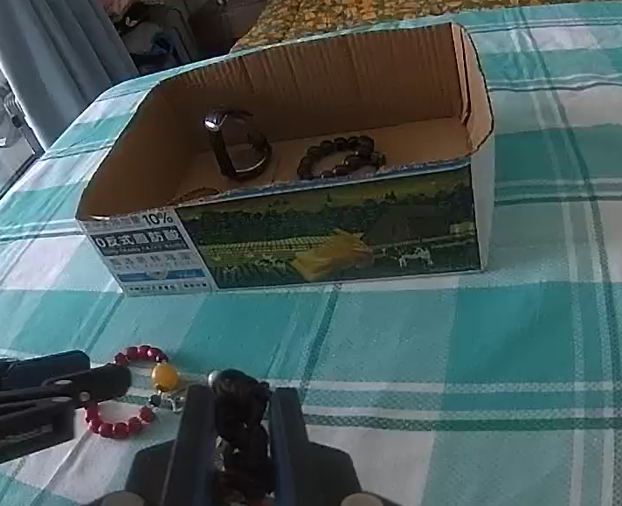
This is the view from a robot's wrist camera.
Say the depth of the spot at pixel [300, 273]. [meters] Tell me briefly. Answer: That's 0.358 meters.
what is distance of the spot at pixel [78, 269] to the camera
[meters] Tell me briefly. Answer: Roughly 0.457 meters from the viewpoint.
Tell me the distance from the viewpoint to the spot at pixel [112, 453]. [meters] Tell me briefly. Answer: The depth is 0.298 meters.
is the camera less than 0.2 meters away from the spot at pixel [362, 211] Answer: No
